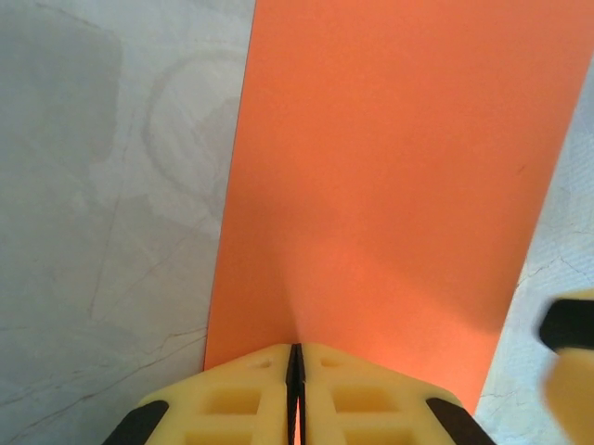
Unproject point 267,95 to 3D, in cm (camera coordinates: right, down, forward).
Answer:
(-0.5, -2.5, 7.0)

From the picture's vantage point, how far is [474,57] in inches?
3.99

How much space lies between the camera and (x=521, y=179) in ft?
0.46

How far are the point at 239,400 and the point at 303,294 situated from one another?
2.8 cm

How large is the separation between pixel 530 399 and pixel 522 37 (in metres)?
0.23

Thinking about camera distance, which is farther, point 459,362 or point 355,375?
point 459,362

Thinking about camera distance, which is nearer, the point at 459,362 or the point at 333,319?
the point at 333,319

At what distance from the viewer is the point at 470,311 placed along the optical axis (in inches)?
5.75

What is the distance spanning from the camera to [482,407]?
0.617 feet

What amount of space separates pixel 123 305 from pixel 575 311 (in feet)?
0.42

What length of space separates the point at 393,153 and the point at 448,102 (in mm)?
24

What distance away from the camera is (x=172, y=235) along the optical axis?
6.6 centimetres

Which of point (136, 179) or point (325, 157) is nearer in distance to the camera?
point (136, 179)

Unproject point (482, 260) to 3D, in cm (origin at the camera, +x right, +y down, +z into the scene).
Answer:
(7.4, 1.4, 14.1)

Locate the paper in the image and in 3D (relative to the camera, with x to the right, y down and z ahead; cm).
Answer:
[389,167], at (2.5, -1.5, 9.4)

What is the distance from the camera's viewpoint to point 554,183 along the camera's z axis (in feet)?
0.53

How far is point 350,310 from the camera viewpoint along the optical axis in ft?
0.33

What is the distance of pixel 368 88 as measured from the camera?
8.3cm
